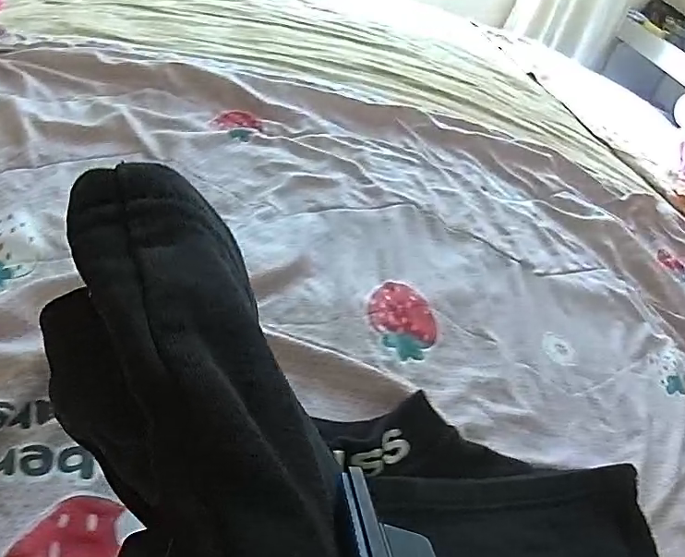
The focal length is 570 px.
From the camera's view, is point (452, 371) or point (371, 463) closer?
point (371, 463)

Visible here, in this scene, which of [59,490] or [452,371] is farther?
[452,371]

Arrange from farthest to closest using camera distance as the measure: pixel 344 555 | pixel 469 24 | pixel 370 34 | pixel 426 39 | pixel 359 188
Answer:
1. pixel 469 24
2. pixel 426 39
3. pixel 370 34
4. pixel 359 188
5. pixel 344 555

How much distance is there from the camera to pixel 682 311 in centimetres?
56.5

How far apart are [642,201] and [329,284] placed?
56.3 cm

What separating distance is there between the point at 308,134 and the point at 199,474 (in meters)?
0.493

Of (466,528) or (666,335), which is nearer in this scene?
(466,528)

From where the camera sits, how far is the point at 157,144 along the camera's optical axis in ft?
1.519

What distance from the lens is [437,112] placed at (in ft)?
2.337

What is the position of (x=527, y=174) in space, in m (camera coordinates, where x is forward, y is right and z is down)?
(0.671, 0.229, -0.132)

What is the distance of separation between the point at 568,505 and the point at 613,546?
41 mm

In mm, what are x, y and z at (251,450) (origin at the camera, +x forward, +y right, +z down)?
(99, -16, 31)

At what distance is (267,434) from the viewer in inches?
4.11

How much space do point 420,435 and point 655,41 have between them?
2954 mm

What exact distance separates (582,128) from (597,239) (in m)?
0.530

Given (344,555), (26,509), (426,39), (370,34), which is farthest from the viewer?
(426,39)

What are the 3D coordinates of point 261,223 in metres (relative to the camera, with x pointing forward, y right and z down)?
(0.427, -0.060, -0.042)

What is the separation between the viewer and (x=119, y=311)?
0.364 ft

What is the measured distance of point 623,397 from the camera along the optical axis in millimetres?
431

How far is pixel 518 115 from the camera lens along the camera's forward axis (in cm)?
91.3

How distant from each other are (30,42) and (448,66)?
2.393 feet

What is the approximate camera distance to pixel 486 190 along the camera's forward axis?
612 mm

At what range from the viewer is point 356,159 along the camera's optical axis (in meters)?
0.558
